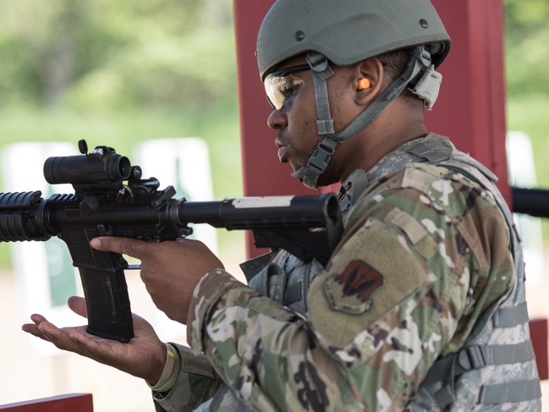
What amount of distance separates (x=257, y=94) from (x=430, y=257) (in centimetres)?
135

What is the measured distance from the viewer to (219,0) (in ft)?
70.7

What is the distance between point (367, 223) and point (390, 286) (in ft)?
0.44

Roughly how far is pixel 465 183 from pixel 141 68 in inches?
723

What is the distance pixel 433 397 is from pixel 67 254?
658 centimetres

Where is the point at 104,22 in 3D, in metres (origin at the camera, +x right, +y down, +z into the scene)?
(-3.83, -4.14, 20.00)

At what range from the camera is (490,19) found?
132 inches

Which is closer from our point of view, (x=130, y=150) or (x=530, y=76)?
(x=130, y=150)

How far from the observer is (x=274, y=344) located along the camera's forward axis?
159 cm

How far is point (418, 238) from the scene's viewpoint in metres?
1.58

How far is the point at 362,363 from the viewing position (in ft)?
4.97

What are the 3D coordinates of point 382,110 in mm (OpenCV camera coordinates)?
(233, -206, 1940)

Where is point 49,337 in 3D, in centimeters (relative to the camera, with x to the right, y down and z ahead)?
(-52, 31, 205)

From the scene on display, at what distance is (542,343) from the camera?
11.2 feet

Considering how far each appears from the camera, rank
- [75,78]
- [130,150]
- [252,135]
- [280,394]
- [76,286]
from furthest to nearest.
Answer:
[75,78]
[130,150]
[76,286]
[252,135]
[280,394]

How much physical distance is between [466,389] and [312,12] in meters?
0.87

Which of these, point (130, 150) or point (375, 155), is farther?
point (130, 150)

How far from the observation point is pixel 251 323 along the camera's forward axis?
1.64m

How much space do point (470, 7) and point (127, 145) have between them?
13142 mm

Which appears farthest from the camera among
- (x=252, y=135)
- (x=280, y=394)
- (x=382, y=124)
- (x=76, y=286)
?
(x=76, y=286)

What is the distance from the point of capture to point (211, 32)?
67.7ft

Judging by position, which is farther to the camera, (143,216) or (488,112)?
(488,112)

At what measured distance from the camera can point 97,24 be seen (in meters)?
20.0
